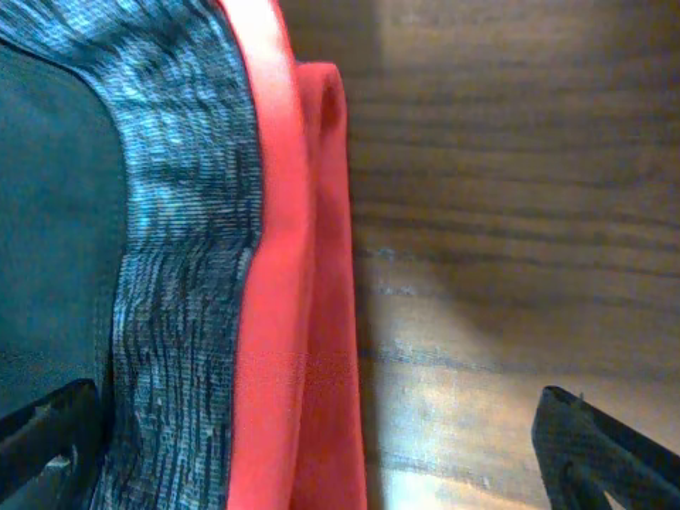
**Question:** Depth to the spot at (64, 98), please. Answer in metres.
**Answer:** 0.102 metres

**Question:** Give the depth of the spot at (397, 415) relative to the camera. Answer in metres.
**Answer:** 0.126 metres

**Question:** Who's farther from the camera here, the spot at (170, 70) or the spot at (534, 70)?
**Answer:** The spot at (534, 70)

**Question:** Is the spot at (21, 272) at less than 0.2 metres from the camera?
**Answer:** Yes

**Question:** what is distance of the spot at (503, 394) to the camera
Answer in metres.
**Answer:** 0.121 metres

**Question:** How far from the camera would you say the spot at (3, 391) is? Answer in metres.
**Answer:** 0.109 metres

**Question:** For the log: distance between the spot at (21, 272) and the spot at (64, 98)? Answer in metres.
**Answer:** 0.045 metres

